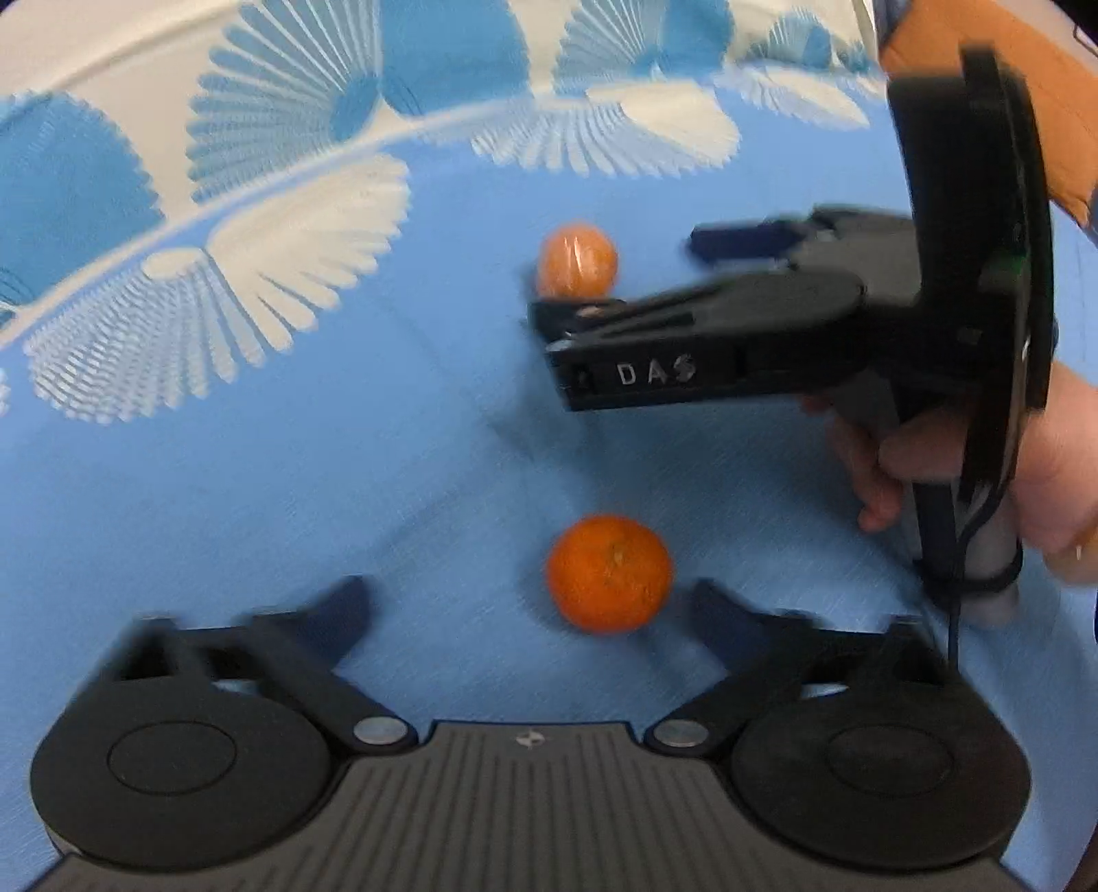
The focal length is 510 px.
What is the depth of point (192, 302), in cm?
21.4
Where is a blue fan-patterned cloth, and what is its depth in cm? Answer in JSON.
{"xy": [272, 370], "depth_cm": 19.0}
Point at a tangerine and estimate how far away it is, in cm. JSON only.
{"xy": [608, 571], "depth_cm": 13.4}
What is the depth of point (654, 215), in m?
0.25
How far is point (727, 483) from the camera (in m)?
0.17
